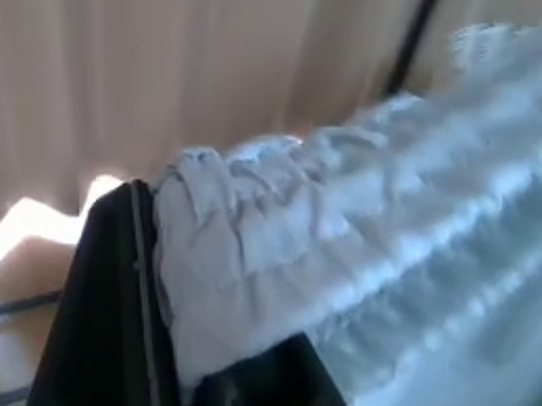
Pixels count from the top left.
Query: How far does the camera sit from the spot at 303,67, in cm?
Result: 116.9cm
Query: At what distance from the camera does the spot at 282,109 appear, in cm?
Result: 122.7cm
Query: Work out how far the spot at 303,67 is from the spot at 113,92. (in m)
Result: 0.322m
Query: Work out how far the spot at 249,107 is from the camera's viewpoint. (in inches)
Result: 46.7in
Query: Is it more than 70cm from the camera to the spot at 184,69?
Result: Yes
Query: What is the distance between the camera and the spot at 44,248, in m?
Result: 1.153m
